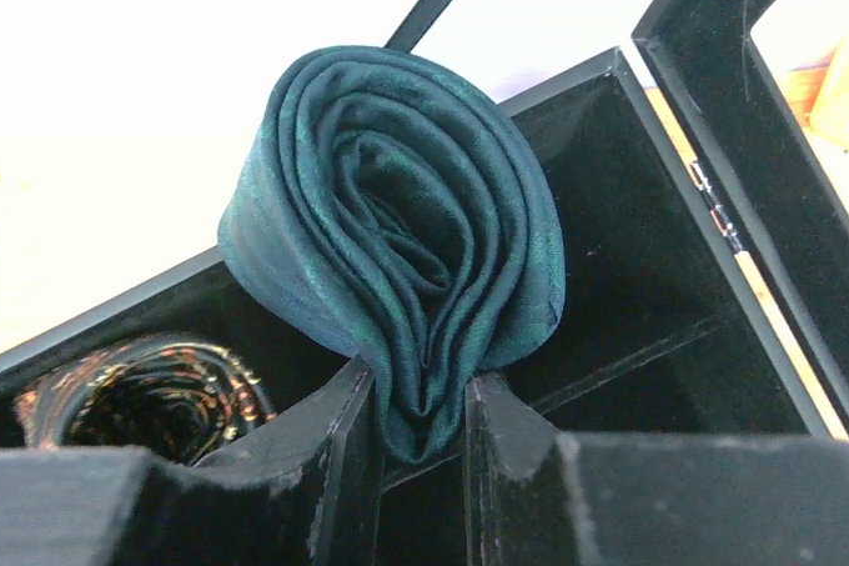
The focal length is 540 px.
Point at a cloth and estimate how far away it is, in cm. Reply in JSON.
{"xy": [390, 230], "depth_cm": 13.2}
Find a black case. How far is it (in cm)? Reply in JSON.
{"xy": [658, 309], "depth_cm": 20.1}
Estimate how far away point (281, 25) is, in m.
0.241
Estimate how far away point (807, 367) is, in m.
0.158
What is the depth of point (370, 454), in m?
0.111
